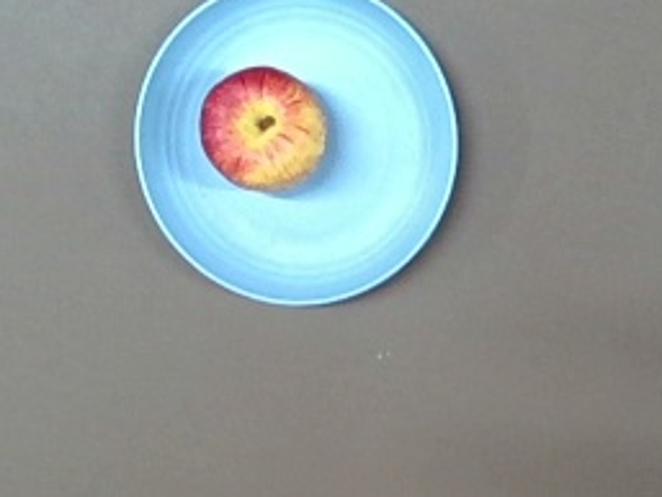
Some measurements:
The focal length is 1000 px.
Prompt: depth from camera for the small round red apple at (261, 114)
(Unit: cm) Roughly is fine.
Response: It's 57 cm away.

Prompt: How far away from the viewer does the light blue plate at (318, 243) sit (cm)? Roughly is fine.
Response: 64 cm or so.

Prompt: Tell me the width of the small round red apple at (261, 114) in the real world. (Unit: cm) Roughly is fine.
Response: Somewhere near 7 cm.

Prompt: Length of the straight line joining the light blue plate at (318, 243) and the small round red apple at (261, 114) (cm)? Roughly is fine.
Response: Around 10 cm.

